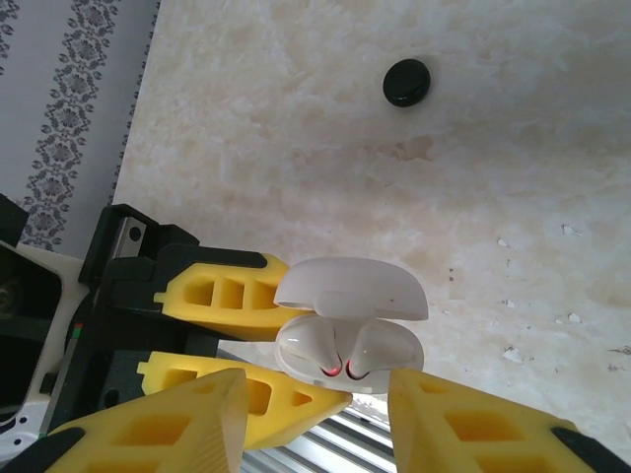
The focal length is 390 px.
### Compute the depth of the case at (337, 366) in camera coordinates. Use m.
0.112 m

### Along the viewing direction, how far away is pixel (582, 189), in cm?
32.2 cm

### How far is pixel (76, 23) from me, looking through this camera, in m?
0.634 m

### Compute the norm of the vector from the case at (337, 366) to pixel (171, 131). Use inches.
23.3 in

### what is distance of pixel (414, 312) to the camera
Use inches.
4.3 in

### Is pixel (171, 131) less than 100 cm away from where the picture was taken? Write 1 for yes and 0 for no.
1

